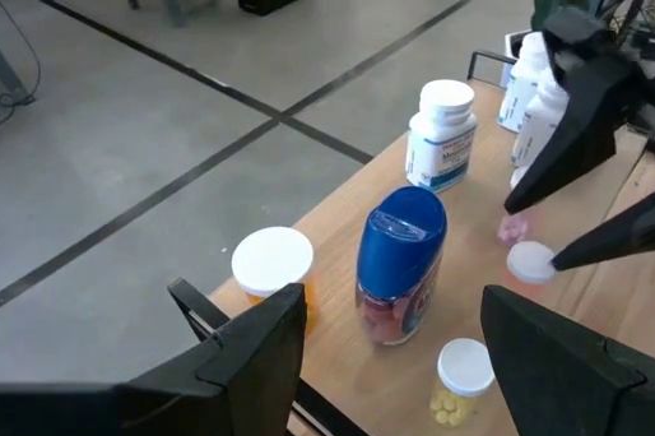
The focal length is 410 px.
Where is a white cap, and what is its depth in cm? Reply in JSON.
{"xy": [273, 256], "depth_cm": 23.0}
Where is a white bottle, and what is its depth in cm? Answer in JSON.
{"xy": [442, 123], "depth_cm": 31.2}
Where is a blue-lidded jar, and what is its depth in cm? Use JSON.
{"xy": [405, 225], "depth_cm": 21.5}
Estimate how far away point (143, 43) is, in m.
2.765
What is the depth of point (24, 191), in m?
1.801
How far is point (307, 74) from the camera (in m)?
2.479
